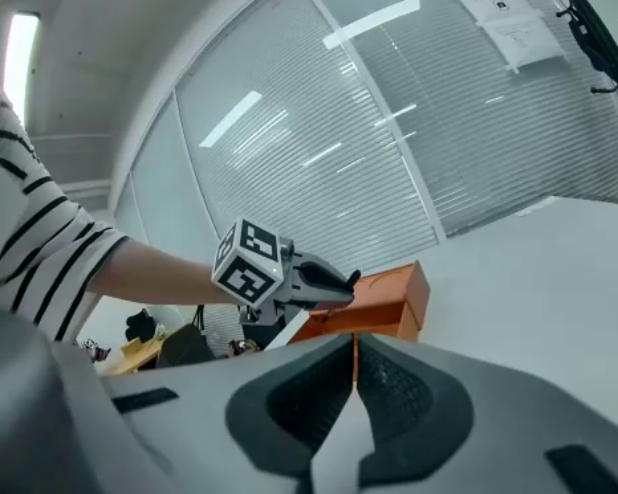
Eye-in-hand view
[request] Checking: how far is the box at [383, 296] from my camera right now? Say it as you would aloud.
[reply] thirty-six centimetres
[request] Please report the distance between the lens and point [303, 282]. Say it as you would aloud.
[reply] twenty-nine centimetres
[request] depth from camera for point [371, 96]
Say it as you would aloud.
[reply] sixty-two centimetres
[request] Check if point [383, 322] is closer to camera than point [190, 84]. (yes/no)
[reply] yes
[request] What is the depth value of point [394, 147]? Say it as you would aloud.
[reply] sixty-four centimetres
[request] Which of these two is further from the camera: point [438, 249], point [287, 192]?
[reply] point [287, 192]
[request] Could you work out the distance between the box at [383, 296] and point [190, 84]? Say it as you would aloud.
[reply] one hundred sixty-six centimetres
